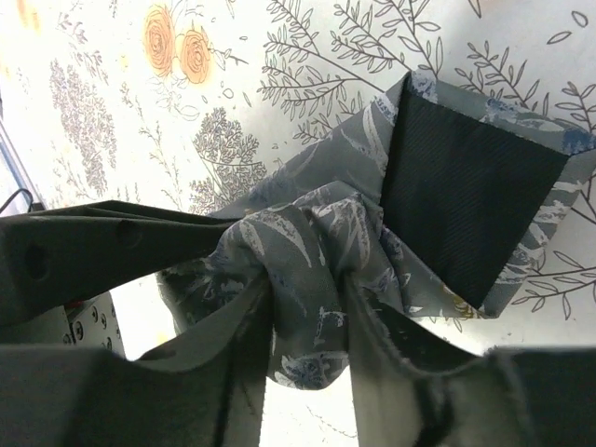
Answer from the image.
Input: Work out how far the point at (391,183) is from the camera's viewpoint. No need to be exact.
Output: 13 cm.
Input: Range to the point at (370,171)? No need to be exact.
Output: 14 cm.
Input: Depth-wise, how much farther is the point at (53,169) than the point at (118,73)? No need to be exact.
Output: 18 cm.
